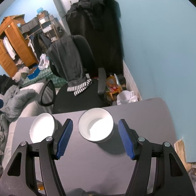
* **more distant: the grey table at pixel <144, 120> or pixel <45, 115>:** pixel <45, 115>
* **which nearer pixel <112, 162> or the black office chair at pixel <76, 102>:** pixel <112, 162>
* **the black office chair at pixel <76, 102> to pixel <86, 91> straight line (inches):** 5.0
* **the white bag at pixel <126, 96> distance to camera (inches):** 29.5
